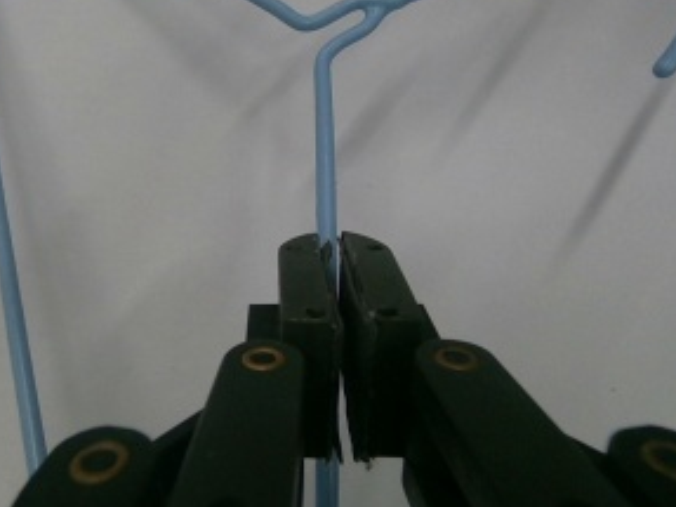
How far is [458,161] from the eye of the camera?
16.2 centimetres

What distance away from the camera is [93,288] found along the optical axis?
0.466ft

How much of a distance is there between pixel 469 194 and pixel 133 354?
4.28 inches

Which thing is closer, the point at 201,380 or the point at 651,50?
the point at 201,380

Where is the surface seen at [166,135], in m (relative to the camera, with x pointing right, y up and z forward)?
(-0.056, 0.039, 0.161)

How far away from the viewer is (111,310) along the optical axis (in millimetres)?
140

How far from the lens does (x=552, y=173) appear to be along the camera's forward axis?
162mm

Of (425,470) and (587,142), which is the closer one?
(425,470)

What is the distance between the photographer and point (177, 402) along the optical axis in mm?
133

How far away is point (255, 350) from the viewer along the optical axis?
0.073 metres

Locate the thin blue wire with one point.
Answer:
[323,142]

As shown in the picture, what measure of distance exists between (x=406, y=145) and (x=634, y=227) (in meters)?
0.069

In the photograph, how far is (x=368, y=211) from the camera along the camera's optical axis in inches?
6.10

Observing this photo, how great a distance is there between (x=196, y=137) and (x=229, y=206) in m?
0.027

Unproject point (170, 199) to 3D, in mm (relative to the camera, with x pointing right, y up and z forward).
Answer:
(-52, 17, 153)

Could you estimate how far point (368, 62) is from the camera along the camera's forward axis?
17.4 cm

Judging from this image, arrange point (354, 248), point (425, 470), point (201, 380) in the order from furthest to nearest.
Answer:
point (201, 380) → point (354, 248) → point (425, 470)

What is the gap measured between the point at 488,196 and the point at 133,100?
11.9 centimetres
